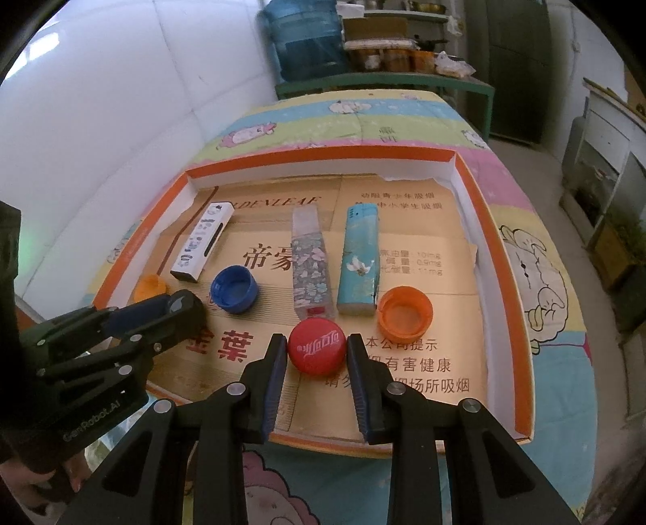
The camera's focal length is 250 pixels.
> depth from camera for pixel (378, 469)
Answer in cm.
9 cm
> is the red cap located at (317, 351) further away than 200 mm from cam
no
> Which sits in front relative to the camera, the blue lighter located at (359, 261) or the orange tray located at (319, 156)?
the blue lighter
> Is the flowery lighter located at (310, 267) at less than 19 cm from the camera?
yes
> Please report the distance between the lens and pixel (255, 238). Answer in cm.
19 cm
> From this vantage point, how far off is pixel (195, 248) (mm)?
178 mm
